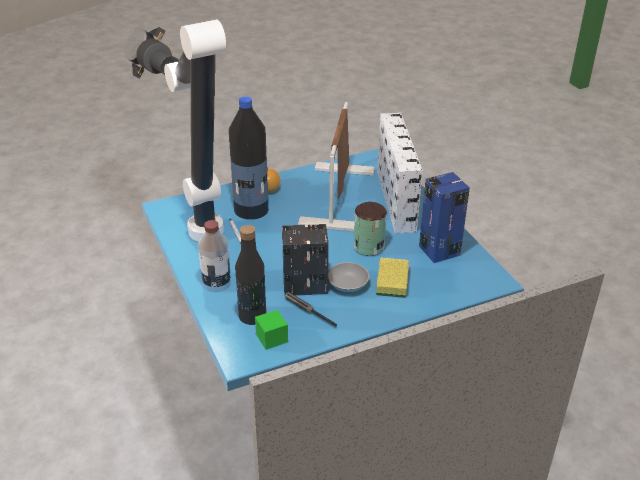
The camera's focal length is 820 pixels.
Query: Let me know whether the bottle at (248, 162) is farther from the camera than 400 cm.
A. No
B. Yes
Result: A.
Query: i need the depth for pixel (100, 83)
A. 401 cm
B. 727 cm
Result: A.
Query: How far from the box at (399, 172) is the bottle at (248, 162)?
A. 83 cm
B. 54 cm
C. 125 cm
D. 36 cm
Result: D.
